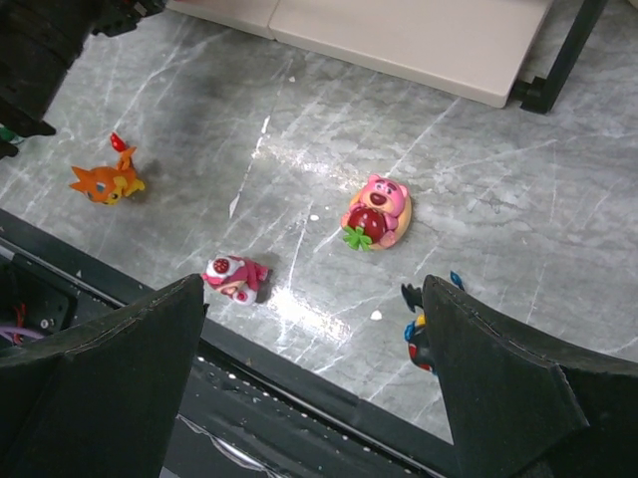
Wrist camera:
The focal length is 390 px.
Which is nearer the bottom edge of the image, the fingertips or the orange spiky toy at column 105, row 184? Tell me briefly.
The fingertips are nearer the bottom of the image than the orange spiky toy at column 105, row 184.
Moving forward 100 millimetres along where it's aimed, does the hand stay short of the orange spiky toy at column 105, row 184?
yep
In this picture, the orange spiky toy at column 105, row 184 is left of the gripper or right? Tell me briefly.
Easy: left.
